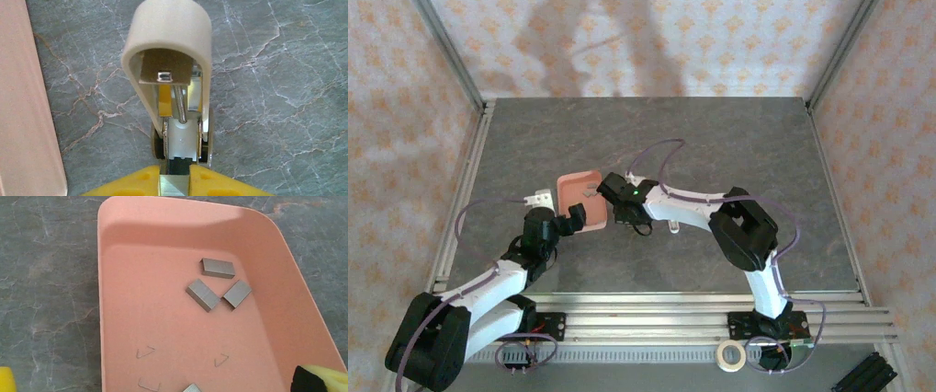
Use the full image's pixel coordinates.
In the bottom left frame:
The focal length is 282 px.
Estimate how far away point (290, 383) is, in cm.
18.0
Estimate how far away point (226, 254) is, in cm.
23.3
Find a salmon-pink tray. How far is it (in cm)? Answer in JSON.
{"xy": [159, 319], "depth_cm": 18.8}
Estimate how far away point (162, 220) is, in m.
0.201
